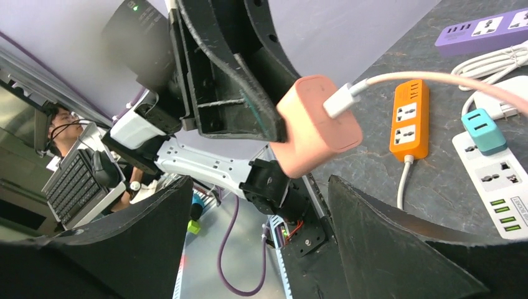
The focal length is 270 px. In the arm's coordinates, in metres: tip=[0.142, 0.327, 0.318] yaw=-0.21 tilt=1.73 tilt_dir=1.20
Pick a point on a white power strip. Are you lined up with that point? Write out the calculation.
White power strip: at (495, 170)
Where the gripper would land if lowered vertically: below the image
Offset right in the image: about 0.126 m
Offset up in the image: about 0.128 m
Image right, in the arm's axes = (cos(yaw), sin(yaw)) = (cos(-0.21), sin(-0.21)) = (0.978, -0.208)
Image up, in the arm's axes = (-sin(yaw), cos(yaw)) = (0.208, 0.978)
Move = offset right * image right + offset up * image up = 0.126 * (0.978, -0.208) + 0.128 * (0.208, 0.978) = (0.150, 0.099) m
Goal = tip + move = (0.142, 0.327) + (0.150, 0.099) = (0.292, 0.426) m
Distance to move = sqrt(0.150^2 + 0.099^2) = 0.180 m
Lined up (within 0.02 m)? 0.180 >= 0.02, so no
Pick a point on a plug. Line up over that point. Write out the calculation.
Plug: at (480, 127)
Where the gripper would land if lowered vertically: below the image
Offset right in the image: about 0.141 m
Offset up in the image: about 0.158 m
Image right, in the arm's axes = (cos(yaw), sin(yaw)) = (cos(-0.21), sin(-0.21)) = (0.978, -0.208)
Image up, in the arm's axes = (-sin(yaw), cos(yaw)) = (0.208, 0.978)
Move = offset right * image right + offset up * image up = 0.141 * (0.978, -0.208) + 0.158 * (0.208, 0.978) = (0.171, 0.125) m
Goal = tip + move = (0.142, 0.327) + (0.171, 0.125) = (0.313, 0.452) m
Distance to move = sqrt(0.171^2 + 0.125^2) = 0.212 m
Lined up already (within 0.02 m)? 0.212 >= 0.02, so no
